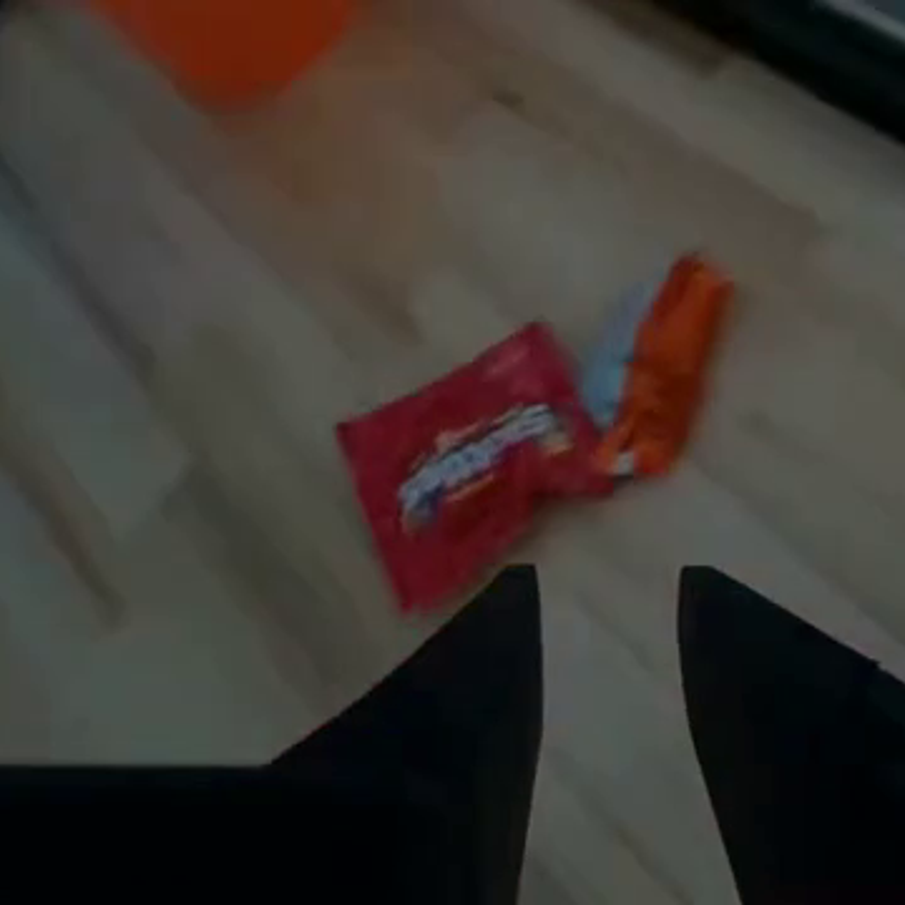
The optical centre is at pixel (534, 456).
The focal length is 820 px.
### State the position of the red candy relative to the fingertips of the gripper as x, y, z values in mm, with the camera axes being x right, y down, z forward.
[-34, -21, 164]

